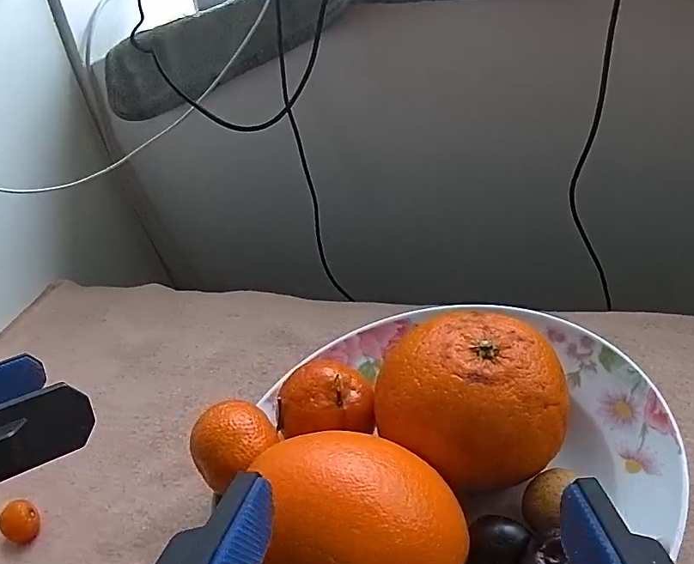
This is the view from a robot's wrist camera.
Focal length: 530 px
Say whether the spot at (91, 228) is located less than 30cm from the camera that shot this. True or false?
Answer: False
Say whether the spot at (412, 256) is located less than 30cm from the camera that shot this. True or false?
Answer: False
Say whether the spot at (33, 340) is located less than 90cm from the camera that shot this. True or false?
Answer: True
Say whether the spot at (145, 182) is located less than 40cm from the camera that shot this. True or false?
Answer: False
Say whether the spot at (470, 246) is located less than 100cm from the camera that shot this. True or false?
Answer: True
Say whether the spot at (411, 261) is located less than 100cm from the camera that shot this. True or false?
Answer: True
